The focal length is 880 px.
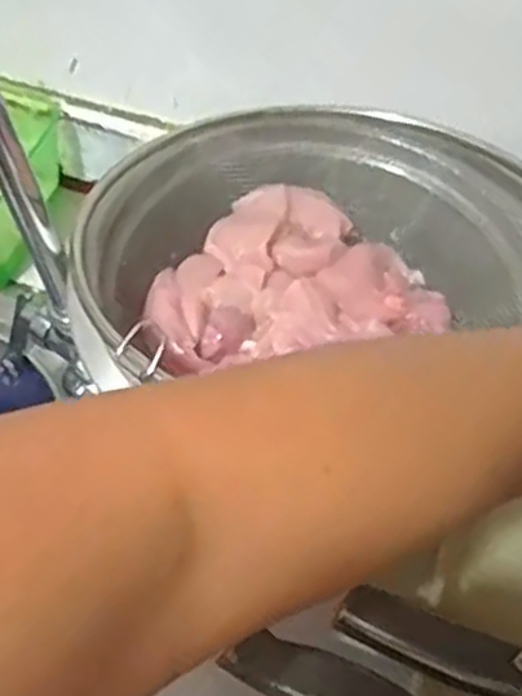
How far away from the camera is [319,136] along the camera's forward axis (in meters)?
0.50

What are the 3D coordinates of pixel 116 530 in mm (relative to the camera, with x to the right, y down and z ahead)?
(-31, 39, 184)

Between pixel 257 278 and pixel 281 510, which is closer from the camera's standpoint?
pixel 281 510

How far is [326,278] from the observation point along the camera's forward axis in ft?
1.58

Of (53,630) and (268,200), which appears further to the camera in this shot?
(268,200)

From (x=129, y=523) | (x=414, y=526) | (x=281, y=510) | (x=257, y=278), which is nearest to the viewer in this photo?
(x=129, y=523)

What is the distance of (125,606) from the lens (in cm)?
18.9

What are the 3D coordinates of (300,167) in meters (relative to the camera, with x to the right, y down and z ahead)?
(0.021, -0.102, 0.508)

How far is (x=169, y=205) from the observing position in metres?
0.49

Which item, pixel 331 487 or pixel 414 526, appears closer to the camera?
pixel 331 487

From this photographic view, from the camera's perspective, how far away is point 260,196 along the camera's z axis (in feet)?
1.64

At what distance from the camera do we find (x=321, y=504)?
0.22 metres

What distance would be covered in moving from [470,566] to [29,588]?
36.0cm

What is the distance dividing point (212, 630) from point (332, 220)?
33.1 centimetres

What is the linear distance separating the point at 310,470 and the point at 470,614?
0.922 ft

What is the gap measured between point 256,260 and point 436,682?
0.23 meters

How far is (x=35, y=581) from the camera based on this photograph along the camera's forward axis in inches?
6.52

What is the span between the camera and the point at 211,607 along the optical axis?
0.703ft

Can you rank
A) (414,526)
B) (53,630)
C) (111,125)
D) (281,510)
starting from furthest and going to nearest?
(111,125)
(414,526)
(281,510)
(53,630)

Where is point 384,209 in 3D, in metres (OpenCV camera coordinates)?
(0.070, -0.079, 0.523)

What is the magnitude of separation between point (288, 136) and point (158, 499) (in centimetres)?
34.1

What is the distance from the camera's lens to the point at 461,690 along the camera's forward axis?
0.42 meters

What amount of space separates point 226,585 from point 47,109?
1.454ft
